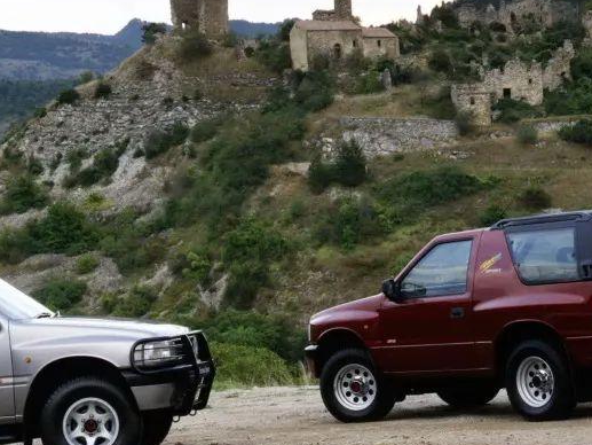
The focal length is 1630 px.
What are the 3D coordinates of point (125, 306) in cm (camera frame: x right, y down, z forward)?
(-693, 343, 6600)

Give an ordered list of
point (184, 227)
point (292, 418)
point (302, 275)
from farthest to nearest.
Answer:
1. point (184, 227)
2. point (302, 275)
3. point (292, 418)

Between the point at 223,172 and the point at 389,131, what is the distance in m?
8.39

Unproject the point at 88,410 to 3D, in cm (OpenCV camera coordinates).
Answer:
(-172, 155, 1349)

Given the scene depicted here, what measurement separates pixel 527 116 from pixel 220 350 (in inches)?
1553

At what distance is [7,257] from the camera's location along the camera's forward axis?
258 feet

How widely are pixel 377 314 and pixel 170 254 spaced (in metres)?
55.9

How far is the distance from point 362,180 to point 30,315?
56728 millimetres

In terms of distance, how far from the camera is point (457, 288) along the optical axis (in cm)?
1631

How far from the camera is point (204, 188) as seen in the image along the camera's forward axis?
3049 inches

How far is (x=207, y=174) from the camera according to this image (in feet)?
259

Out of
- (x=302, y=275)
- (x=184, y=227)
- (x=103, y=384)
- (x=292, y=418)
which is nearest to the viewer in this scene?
(x=103, y=384)

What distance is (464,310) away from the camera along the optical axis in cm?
1613

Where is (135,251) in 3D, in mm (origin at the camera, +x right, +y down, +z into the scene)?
(-7237, 1326, 73281)

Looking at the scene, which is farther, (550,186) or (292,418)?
(550,186)

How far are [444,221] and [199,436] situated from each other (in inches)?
1864

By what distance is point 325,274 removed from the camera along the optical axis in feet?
207

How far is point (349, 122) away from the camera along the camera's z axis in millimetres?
75768

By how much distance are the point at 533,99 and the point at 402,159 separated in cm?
955

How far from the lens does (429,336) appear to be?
646 inches

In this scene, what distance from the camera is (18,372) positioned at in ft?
44.3

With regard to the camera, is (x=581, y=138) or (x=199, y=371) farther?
(x=581, y=138)

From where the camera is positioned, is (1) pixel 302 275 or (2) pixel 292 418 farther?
(1) pixel 302 275
